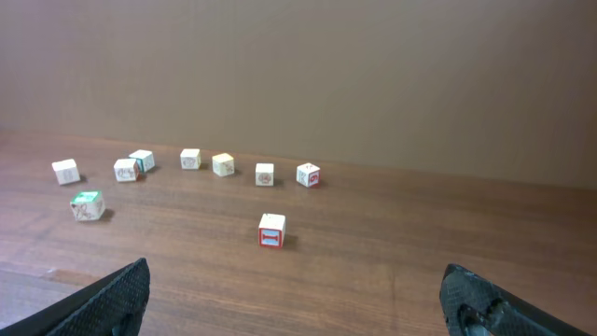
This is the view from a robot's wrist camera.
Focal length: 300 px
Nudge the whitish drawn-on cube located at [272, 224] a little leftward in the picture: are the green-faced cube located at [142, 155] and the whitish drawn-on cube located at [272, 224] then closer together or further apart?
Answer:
closer together
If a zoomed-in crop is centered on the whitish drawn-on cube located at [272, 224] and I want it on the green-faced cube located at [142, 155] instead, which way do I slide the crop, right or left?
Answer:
left
